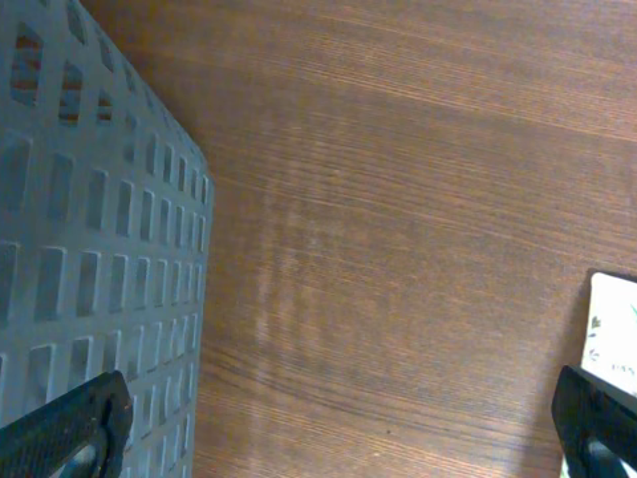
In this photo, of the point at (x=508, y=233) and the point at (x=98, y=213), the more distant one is the point at (x=508, y=233).
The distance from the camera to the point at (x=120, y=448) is 3.8 inches.
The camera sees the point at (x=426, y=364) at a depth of 13.6 inches.
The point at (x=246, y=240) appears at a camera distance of 15.0 inches.
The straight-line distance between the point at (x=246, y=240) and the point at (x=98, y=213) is 7.5 inches.
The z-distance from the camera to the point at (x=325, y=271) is 14.5 inches.
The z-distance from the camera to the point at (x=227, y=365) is 14.6 inches.
